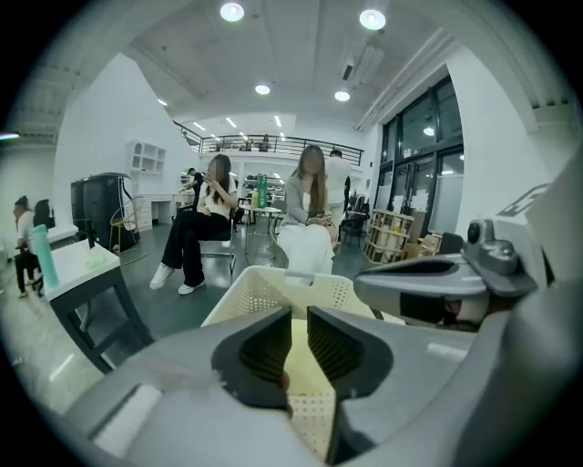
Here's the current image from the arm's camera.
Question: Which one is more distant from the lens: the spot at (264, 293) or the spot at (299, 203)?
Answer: the spot at (299, 203)

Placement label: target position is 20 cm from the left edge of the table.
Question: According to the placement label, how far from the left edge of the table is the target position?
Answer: The target position is 20 cm from the left edge of the table.

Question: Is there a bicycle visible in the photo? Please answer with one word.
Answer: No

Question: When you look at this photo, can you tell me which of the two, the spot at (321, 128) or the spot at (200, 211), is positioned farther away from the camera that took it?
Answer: the spot at (321, 128)

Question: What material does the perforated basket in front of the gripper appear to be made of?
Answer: The perforated basket appears to be made of plastic.

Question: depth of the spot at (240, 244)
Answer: 2.13 m

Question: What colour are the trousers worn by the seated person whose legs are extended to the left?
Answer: The trousers are black.

